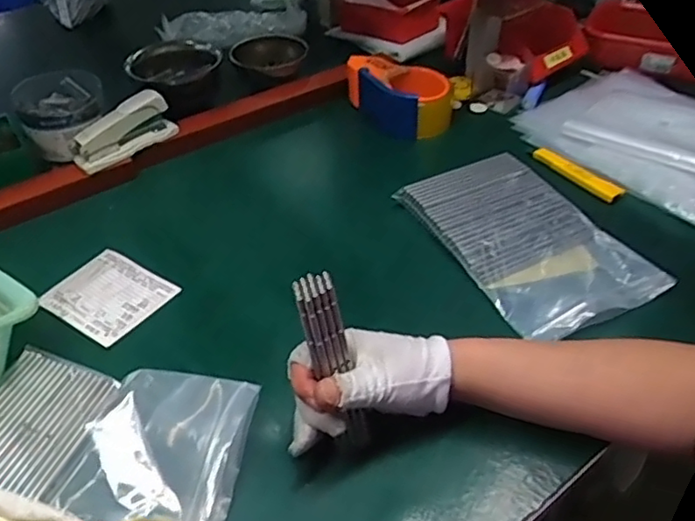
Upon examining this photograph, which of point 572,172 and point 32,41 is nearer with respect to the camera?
point 572,172

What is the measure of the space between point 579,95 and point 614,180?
6.19 inches

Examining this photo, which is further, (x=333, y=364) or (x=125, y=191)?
(x=125, y=191)

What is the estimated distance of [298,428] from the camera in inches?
17.37

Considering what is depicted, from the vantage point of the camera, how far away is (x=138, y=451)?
0.439 metres

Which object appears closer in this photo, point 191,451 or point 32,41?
point 191,451

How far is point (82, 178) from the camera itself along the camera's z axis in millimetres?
710

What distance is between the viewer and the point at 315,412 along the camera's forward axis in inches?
17.02

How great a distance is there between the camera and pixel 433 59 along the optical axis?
0.944m

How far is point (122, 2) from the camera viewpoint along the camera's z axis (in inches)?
44.59

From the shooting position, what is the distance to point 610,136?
2.324 ft

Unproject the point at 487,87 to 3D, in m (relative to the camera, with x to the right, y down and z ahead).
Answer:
(0.185, -0.228, 0.831)

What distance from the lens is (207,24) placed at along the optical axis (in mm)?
998

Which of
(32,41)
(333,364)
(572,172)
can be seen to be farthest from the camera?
(32,41)

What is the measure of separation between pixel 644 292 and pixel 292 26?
2.373 feet

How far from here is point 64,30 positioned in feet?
3.613

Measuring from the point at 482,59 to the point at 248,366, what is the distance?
507 mm

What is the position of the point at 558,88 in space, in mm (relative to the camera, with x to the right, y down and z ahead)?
(266, -217, 799)

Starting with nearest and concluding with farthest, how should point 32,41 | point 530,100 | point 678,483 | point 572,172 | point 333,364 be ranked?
1. point 333,364
2. point 678,483
3. point 572,172
4. point 530,100
5. point 32,41

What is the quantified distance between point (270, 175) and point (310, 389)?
40.9 centimetres

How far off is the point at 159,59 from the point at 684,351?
736mm

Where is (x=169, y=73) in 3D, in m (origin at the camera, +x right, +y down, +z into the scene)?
(-0.244, -0.255, 0.855)

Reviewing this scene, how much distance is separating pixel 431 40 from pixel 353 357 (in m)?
0.611
